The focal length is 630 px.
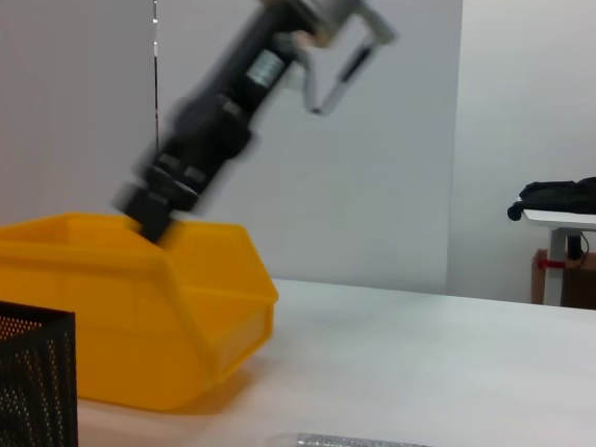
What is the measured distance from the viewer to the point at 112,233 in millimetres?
572

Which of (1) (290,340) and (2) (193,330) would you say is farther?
(1) (290,340)

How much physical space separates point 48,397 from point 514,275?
225.2cm

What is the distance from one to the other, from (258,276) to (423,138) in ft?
1.103

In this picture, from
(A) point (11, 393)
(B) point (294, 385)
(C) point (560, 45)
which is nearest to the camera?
(A) point (11, 393)

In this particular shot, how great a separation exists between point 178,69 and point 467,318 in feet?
1.560

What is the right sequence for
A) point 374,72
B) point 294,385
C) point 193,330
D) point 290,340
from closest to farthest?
point 193,330, point 294,385, point 290,340, point 374,72

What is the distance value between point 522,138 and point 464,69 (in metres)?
0.322

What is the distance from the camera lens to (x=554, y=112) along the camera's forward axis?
224.1cm

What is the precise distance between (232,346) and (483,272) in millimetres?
2075

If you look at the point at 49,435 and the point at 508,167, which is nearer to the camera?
the point at 49,435

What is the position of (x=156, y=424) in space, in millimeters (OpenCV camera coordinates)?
(-96, 137, 435)

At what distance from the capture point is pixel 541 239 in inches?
91.53

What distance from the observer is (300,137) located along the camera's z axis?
2.655ft

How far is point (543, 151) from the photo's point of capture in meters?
2.273

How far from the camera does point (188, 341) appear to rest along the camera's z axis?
424 millimetres

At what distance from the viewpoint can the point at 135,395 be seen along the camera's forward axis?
0.453 metres

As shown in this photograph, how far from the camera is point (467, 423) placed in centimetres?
45.7

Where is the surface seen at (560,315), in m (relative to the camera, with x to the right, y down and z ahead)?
(0.292, 0.102, 0.719)

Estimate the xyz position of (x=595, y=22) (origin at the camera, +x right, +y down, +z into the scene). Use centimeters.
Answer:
(99.9, -67.8, 216.1)

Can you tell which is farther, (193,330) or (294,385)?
(294,385)

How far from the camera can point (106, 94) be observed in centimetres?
77.5

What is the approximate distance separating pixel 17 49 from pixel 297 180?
1.282 feet
